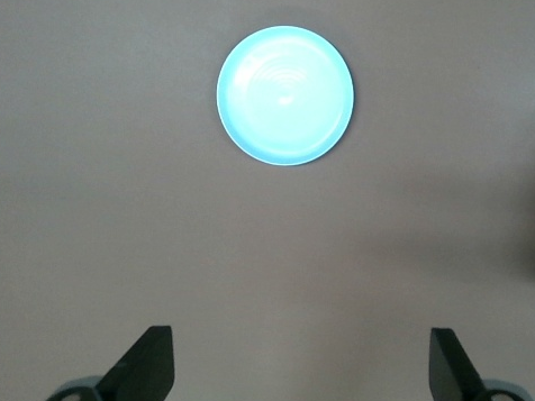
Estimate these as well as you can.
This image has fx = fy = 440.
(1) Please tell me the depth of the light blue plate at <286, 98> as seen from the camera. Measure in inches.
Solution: Roughly 23.5 in
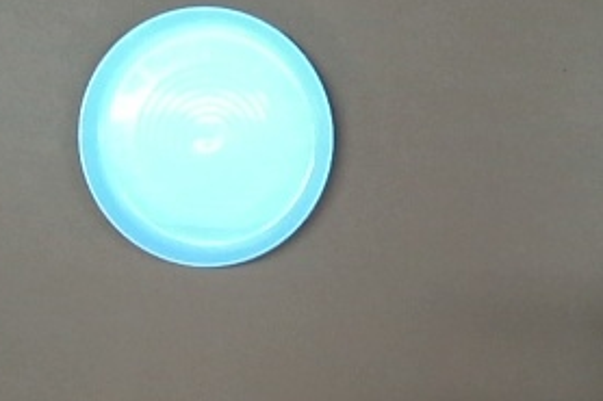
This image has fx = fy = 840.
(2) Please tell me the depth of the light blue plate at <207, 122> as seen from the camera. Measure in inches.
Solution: Roughly 24.2 in
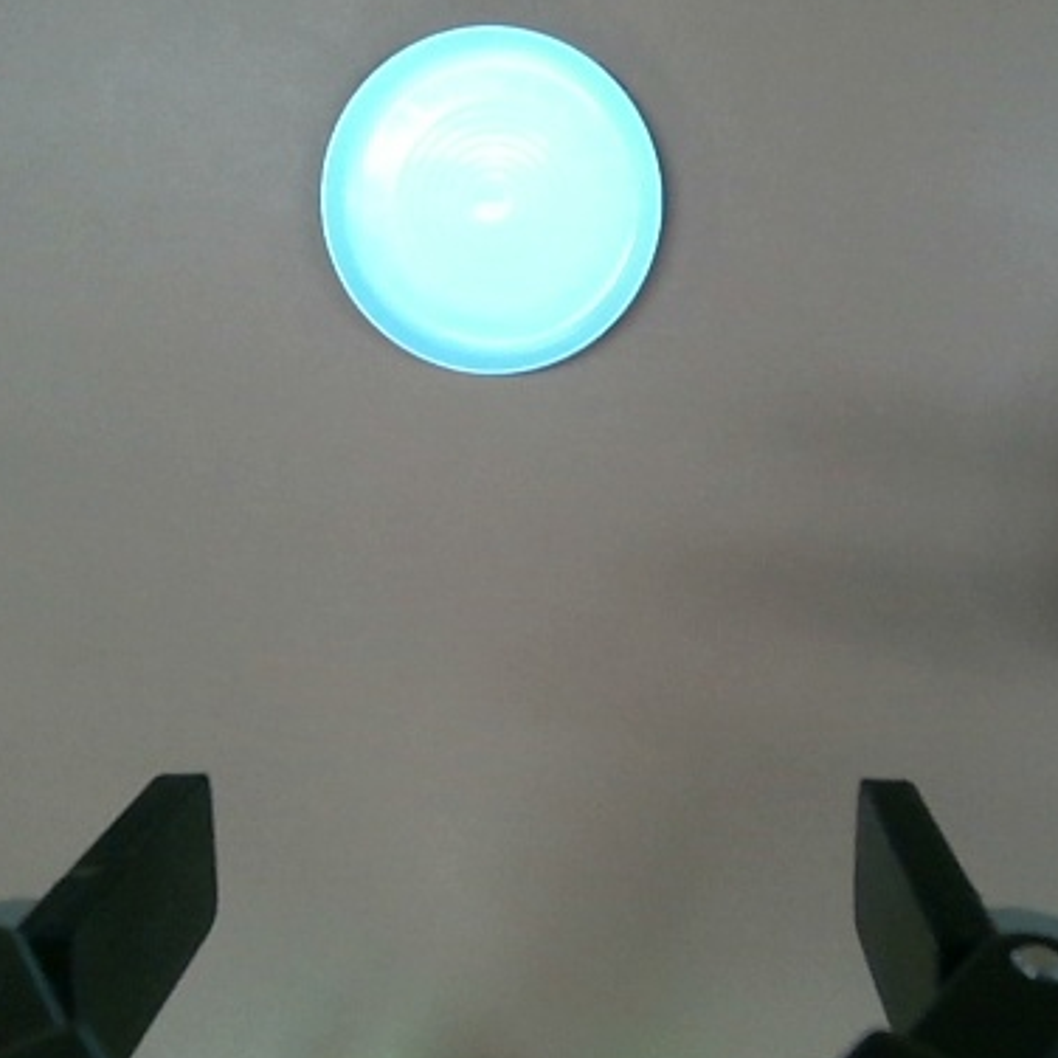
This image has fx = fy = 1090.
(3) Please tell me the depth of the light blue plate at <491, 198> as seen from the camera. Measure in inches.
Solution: Roughly 23.5 in
